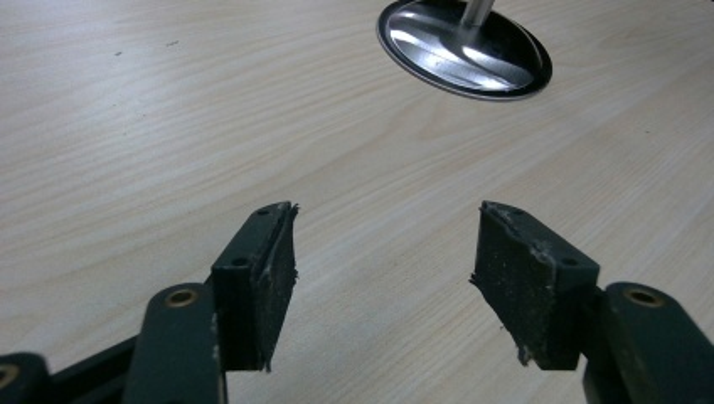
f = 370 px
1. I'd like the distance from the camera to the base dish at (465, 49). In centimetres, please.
Roughly 29.2 cm.
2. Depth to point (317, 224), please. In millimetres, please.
Close to 181 mm.
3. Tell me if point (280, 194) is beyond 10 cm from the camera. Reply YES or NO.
YES
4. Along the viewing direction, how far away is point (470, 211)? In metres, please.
The depth is 0.204 m.
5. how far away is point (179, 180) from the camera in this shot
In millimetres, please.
Looks like 181 mm.
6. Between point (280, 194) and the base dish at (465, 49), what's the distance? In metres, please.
About 0.202 m apart.
